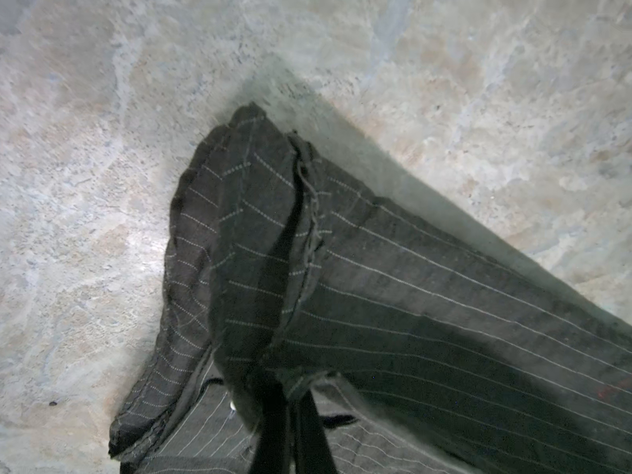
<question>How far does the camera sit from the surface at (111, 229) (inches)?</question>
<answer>about 4.6 inches</answer>
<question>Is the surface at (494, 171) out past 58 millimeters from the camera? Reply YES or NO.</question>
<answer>YES</answer>
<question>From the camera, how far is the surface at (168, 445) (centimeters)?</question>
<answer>about 15.9 centimeters</answer>
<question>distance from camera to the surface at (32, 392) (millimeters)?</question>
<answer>about 143 millimeters</answer>
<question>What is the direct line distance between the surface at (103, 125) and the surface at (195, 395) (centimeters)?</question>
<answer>about 13.7 centimeters</answer>
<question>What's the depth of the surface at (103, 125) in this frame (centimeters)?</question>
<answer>about 10.2 centimeters</answer>
